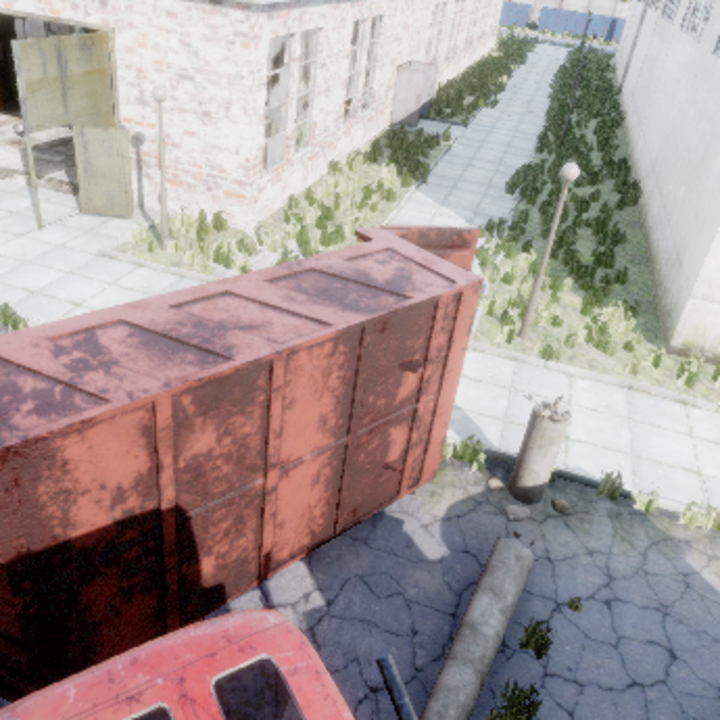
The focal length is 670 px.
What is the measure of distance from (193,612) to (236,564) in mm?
652

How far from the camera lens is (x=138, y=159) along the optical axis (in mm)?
16253

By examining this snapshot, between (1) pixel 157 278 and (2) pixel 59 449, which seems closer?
(2) pixel 59 449

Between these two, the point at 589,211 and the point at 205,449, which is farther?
the point at 589,211

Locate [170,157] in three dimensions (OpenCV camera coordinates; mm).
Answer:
(-4594, -4882, 15990)

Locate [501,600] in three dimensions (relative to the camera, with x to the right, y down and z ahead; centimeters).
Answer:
(155, 263, 738)

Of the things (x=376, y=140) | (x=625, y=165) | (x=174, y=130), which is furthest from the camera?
(x=625, y=165)

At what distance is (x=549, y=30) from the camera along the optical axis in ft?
235

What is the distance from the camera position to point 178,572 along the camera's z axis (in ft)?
21.4

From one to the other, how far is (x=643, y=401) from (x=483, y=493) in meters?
4.31

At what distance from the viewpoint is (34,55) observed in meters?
13.3

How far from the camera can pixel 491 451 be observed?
9.99 m

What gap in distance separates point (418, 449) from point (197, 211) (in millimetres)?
10301

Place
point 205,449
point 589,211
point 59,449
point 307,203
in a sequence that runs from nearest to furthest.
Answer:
point 59,449, point 205,449, point 307,203, point 589,211

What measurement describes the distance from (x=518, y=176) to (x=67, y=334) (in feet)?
61.0

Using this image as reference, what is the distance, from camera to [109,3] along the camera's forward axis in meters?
14.6

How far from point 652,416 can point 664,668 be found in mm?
5115

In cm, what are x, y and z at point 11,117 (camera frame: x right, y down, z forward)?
(-1158, -804, 2190)

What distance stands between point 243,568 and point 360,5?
60.0ft

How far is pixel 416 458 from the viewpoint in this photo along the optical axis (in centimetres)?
886

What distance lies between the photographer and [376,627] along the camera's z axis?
289 inches

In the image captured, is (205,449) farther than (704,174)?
No

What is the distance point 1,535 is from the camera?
481 centimetres
